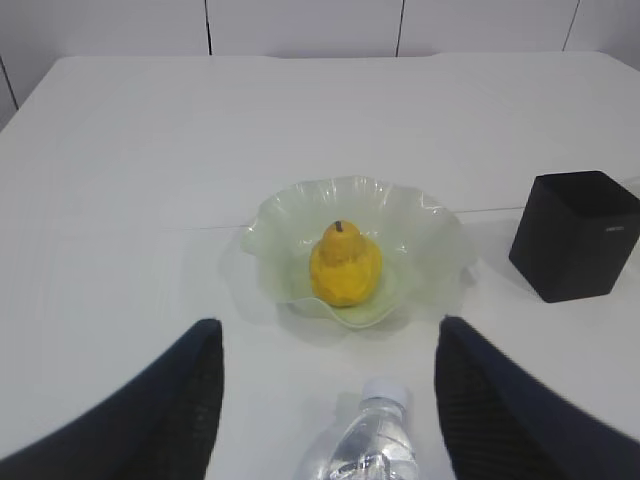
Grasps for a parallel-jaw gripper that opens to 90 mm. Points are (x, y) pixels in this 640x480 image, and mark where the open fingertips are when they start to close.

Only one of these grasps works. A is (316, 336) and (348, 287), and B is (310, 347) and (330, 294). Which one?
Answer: B

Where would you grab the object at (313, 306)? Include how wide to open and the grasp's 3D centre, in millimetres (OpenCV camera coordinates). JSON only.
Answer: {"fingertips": [[312, 338], [331, 301]], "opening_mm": 44, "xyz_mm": [2, 81, 413]}

